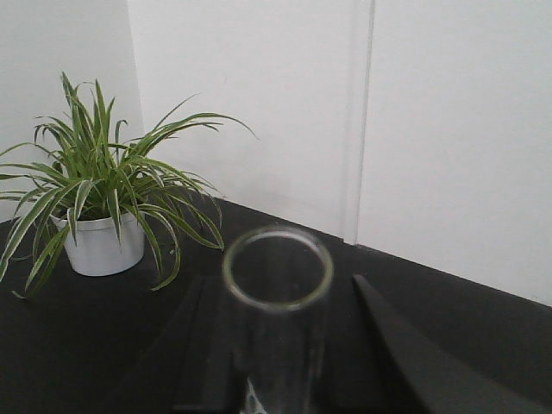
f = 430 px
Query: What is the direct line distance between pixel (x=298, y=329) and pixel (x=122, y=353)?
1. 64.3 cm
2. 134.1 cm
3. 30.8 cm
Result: 1
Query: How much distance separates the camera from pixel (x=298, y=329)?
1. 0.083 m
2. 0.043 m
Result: 1
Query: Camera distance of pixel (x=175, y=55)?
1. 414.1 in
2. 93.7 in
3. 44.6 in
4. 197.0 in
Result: 3
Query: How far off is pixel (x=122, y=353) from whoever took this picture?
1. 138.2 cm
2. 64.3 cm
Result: 2
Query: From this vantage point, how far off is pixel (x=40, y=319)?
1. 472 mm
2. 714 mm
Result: 2
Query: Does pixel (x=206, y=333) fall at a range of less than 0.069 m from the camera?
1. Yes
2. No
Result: 2
